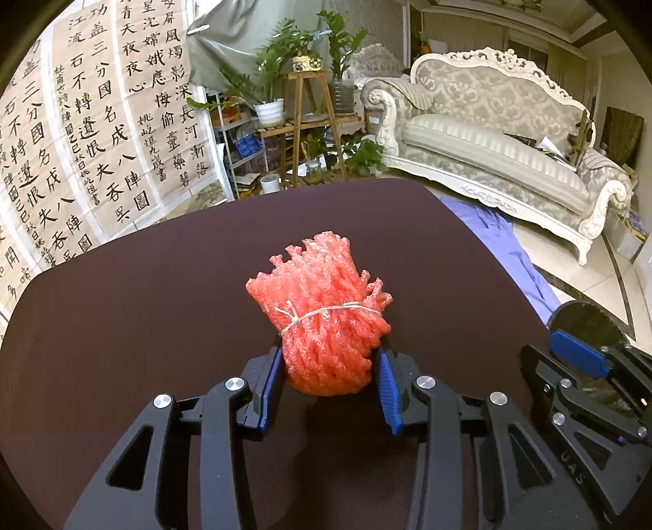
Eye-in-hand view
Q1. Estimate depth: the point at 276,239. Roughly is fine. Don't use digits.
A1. two hundred twenty-eight millimetres

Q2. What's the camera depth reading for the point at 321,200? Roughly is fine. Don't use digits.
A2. two hundred seventy-three millimetres

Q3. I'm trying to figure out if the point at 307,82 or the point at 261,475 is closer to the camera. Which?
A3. the point at 261,475

